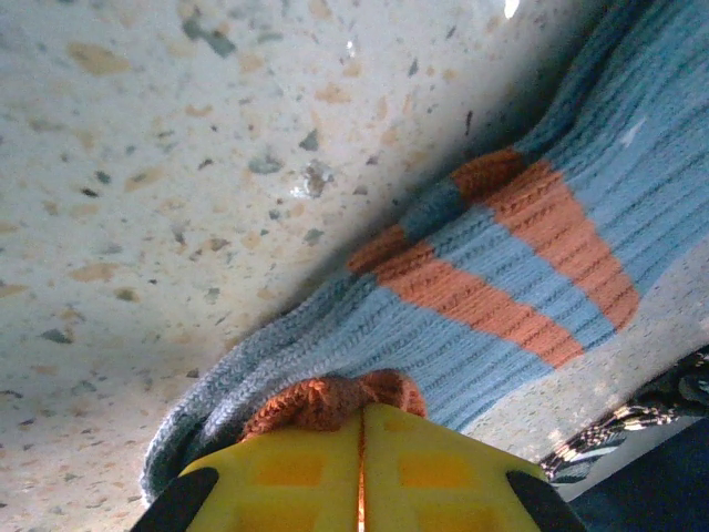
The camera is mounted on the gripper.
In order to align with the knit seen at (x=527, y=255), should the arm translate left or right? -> right
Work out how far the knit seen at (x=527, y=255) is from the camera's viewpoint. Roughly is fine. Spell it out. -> eight centimetres
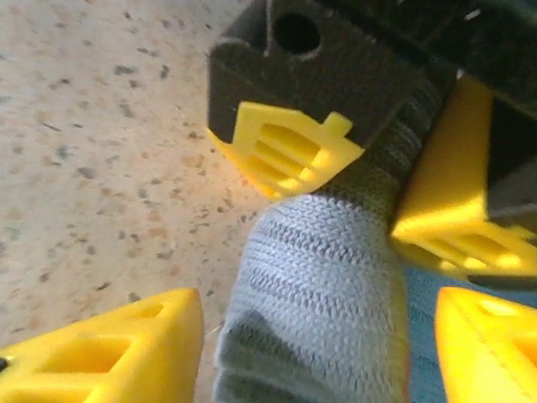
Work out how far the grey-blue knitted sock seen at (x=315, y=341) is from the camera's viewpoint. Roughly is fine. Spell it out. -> nine centimetres
